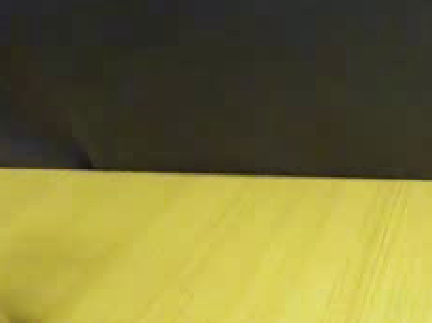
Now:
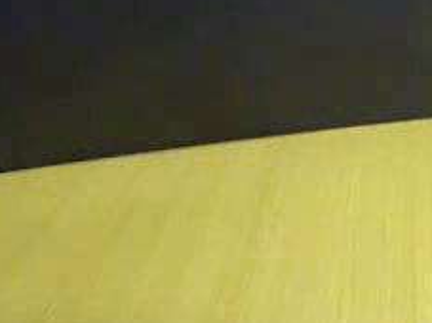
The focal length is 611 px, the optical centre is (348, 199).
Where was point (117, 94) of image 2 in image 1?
[233, 112]
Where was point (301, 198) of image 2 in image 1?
[412, 250]
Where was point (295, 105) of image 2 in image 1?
[417, 149]
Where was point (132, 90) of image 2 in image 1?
[250, 110]
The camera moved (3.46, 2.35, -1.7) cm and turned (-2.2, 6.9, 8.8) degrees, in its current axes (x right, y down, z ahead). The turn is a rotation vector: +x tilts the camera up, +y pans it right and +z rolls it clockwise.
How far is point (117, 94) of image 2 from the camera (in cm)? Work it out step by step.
Match in image 1: (233, 112)
Lens distortion: too large to triangulate
Depth by eye ~ 53.3 cm
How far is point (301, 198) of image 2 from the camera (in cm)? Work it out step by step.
Match in image 1: (412, 250)
Lens distortion: too large to triangulate
Depth by eye ~ 48.7 cm
